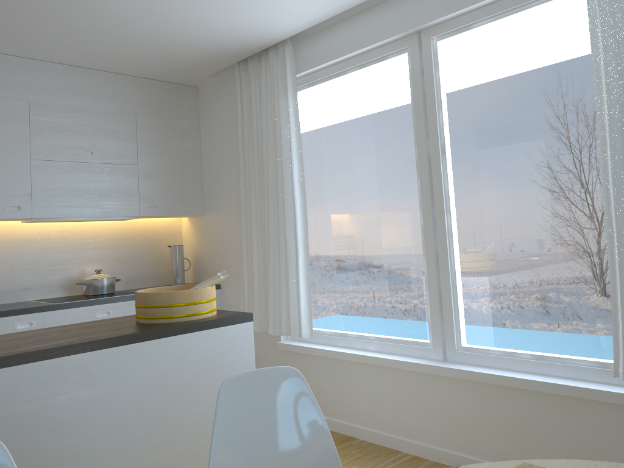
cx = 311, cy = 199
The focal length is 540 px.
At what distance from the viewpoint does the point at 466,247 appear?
2992 millimetres

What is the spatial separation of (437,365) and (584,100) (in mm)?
1562

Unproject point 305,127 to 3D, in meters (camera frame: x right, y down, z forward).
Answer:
(-0.05, -0.53, 3.94)

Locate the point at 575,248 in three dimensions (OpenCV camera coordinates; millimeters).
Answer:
(1256, 231, 2571)

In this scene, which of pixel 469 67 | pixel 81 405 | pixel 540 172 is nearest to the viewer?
pixel 81 405

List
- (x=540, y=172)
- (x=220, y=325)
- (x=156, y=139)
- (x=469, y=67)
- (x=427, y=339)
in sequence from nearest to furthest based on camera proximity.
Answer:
(x=220, y=325) → (x=540, y=172) → (x=469, y=67) → (x=427, y=339) → (x=156, y=139)

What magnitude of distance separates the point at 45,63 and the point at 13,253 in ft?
4.71

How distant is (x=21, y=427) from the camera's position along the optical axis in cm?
184

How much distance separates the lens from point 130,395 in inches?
83.3

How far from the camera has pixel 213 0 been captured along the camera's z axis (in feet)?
10.3

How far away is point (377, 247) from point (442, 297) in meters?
0.56

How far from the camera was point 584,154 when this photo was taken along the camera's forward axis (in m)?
2.54

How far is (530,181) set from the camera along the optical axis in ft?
8.96

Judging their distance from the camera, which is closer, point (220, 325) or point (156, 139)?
point (220, 325)

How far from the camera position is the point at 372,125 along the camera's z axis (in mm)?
3484

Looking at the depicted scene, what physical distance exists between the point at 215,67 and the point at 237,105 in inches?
15.0

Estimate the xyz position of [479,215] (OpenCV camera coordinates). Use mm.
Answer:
(911, 84, 2937)

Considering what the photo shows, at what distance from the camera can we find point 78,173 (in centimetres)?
403

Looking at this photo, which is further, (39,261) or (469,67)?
(39,261)

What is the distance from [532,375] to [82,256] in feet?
11.3

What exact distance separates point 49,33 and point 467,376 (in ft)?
10.7

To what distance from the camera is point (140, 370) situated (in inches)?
84.8

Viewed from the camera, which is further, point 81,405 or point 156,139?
point 156,139
